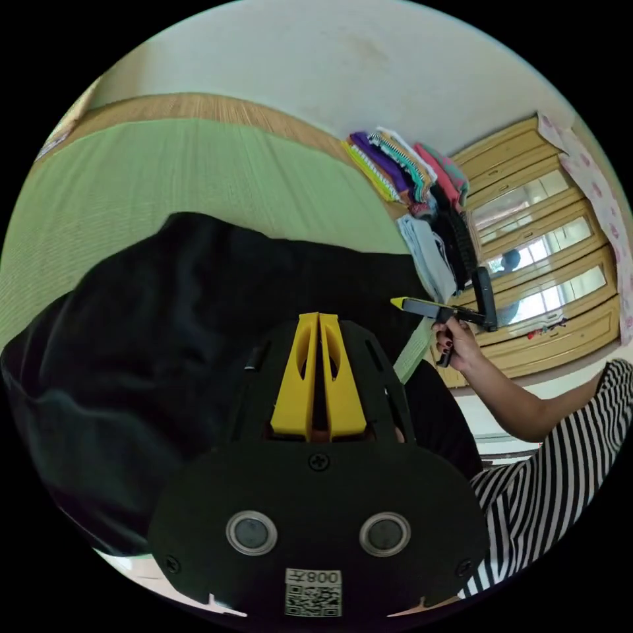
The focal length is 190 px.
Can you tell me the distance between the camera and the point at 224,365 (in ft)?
0.68

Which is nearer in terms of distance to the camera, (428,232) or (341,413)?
(341,413)

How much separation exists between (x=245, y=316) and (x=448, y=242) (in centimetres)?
121.2

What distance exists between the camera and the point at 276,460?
4.7cm

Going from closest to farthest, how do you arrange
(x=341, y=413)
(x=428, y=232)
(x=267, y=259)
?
1. (x=341, y=413)
2. (x=267, y=259)
3. (x=428, y=232)

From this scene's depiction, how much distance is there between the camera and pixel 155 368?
0.16m

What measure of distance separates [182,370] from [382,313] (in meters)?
0.38

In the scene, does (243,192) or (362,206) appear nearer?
(243,192)

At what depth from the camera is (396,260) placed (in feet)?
1.91

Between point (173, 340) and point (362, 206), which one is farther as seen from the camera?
point (362, 206)

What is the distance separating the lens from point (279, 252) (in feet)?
0.97

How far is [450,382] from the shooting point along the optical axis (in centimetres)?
164.9

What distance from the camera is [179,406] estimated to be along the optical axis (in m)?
0.16

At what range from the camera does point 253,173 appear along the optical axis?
1.035 ft

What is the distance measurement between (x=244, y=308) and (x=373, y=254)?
40.1 cm

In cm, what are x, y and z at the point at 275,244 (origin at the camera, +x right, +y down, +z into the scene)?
(-7.4, -13.3, 29.2)

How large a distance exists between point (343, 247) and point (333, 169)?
0.41 meters

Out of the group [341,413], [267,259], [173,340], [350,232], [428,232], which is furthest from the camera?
[428,232]

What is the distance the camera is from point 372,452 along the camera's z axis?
49 mm

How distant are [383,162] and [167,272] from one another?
102.3 centimetres

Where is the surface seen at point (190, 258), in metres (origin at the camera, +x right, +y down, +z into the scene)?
(-0.175, -0.088, 0.207)

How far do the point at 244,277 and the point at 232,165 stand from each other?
0.937 ft

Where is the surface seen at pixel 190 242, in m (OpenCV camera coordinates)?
(-0.180, -0.112, 0.208)
